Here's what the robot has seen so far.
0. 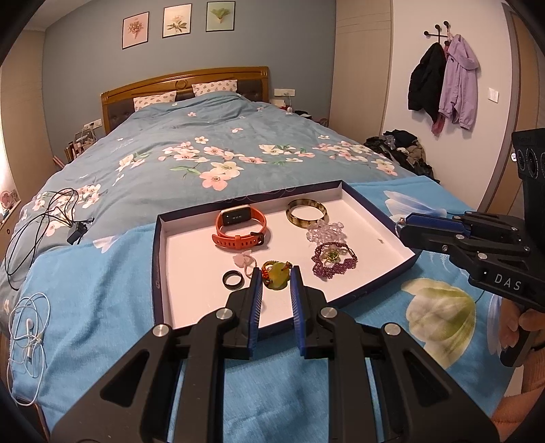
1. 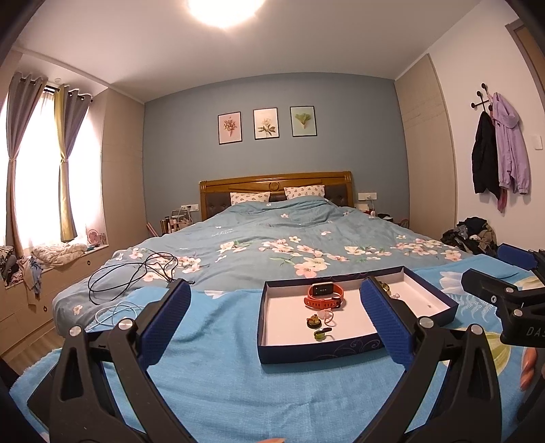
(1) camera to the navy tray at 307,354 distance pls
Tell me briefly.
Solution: Around 8.2 in.
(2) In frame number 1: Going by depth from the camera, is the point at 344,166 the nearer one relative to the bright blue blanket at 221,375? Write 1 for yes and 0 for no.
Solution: 0
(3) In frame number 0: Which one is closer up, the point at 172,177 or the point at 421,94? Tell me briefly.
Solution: Closer: the point at 172,177
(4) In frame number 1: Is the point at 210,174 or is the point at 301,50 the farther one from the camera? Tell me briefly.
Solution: The point at 210,174 is deeper.
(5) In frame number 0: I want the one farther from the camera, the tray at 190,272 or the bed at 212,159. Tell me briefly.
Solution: The bed is the farther one.
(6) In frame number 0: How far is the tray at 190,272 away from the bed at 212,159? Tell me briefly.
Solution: My estimate is 17.5 in.
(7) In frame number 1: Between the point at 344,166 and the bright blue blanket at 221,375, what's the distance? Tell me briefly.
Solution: About 98.1 in, straight-line.
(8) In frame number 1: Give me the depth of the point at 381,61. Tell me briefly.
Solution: 68.0 in or so.
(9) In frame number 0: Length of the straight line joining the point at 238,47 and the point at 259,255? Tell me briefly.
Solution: Around 90.5 in, point to point.
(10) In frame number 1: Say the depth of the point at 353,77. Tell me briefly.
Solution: About 85.6 in.
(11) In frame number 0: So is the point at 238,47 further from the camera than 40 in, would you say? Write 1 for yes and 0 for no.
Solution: 1
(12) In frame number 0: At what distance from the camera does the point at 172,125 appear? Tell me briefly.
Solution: Close to 40.9 in.
